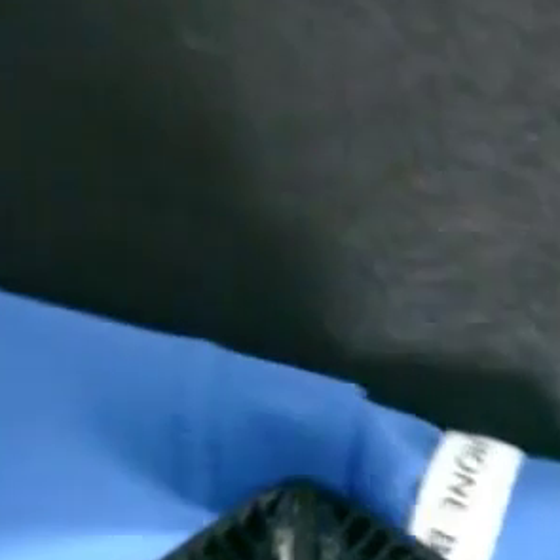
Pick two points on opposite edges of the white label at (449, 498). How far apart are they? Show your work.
Real size ~ 1.3 cm
Opposite edges: (418, 489), (503, 516)
Size in the image = sqrt((503 - 418)**2 + (516 - 489)**2) = 89 px
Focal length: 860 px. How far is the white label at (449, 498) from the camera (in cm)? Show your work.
Distance = focal length * real size / size in the image = 860 * 1.3 / 89 = 12.6 cm
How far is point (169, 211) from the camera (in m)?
0.134
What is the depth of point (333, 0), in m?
0.132
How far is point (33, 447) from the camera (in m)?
0.129
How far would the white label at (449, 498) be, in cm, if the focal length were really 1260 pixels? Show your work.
Distance = focal length * real size / size in the image = 1260 * 1.3 / 89 = 18.4 cm
